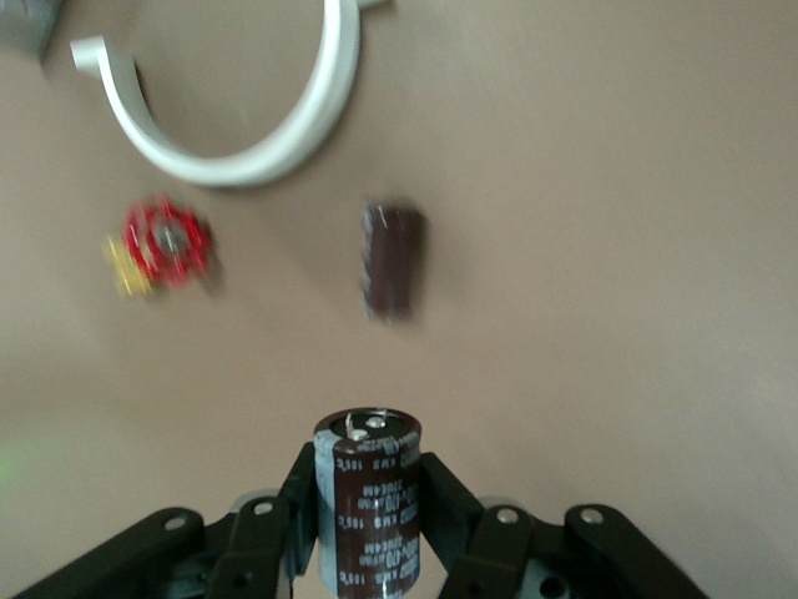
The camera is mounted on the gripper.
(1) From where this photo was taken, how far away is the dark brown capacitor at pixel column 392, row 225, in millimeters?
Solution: Its depth is about 260 mm.
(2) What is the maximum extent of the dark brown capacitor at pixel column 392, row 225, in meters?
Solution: I'd say 0.062 m.
